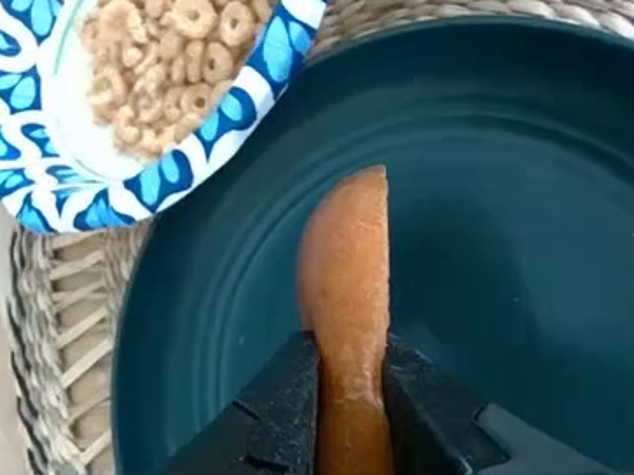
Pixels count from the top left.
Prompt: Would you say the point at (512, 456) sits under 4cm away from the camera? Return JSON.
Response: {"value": false}

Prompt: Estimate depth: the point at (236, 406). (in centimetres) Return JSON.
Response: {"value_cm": 7.3}

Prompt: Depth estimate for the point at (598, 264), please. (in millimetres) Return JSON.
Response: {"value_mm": 151}

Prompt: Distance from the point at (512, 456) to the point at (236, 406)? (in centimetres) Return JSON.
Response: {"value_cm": 3.4}

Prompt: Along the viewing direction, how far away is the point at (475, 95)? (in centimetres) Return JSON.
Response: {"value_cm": 16.8}

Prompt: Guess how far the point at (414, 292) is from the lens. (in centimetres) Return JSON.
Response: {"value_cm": 17.4}

